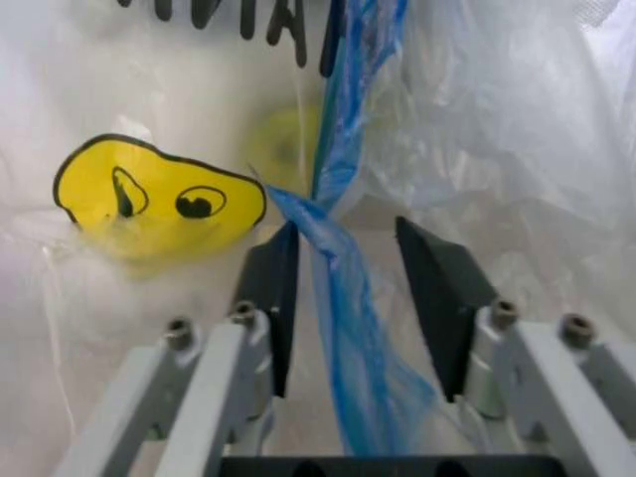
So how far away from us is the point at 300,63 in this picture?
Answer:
About 18.4 centimetres.
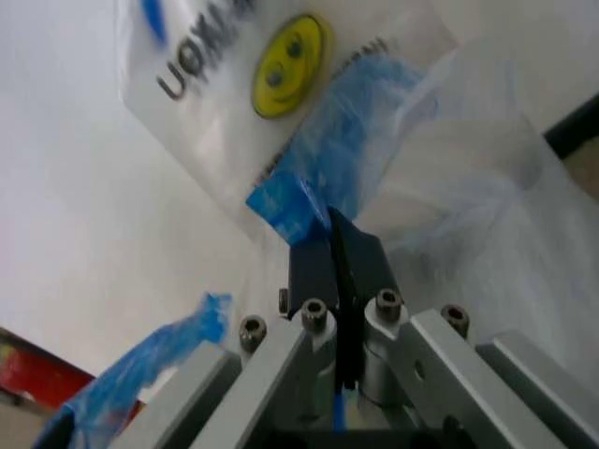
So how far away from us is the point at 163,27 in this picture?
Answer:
About 34.4 centimetres.
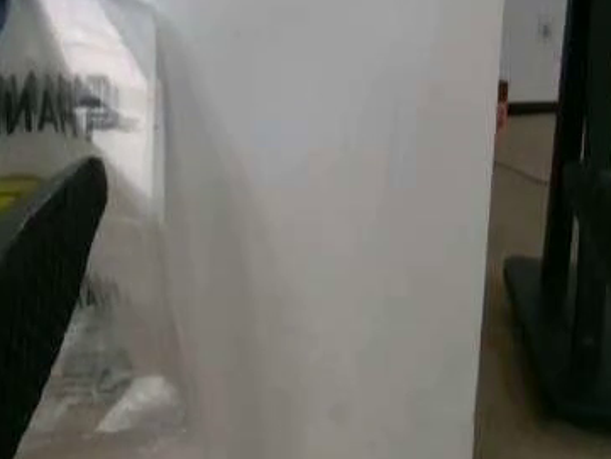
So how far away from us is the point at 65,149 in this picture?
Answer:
About 49.2 centimetres.
